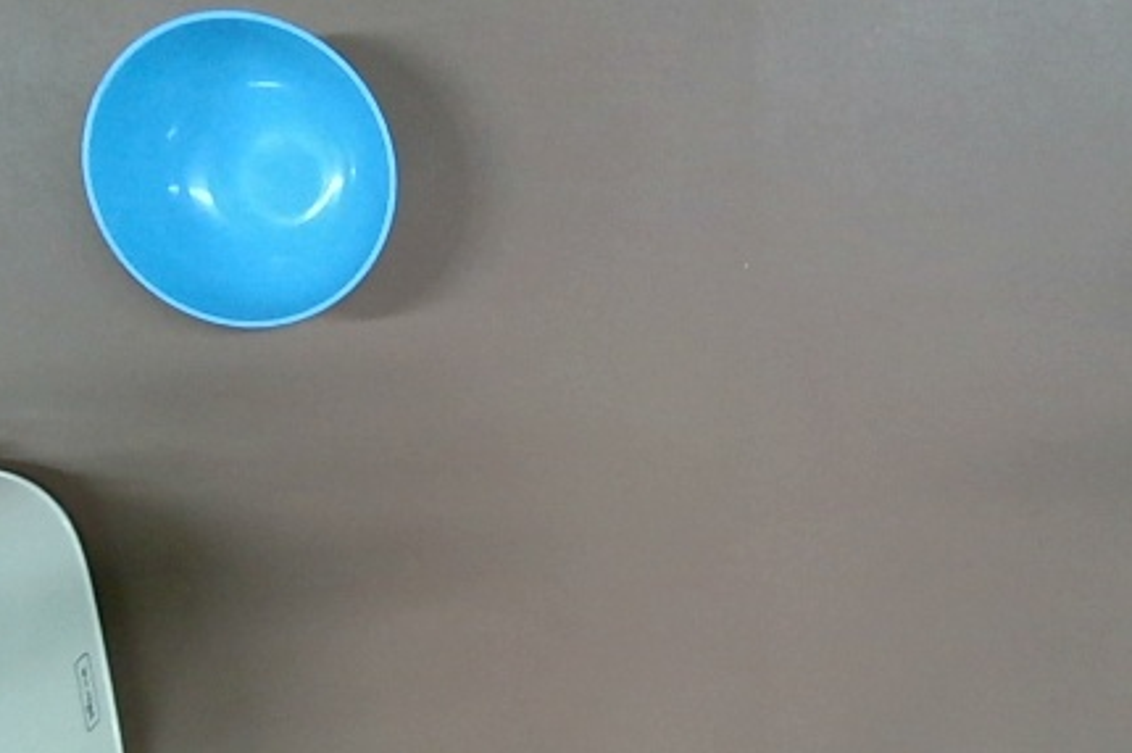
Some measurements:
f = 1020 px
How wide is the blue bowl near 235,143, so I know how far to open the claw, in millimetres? ~135 millimetres
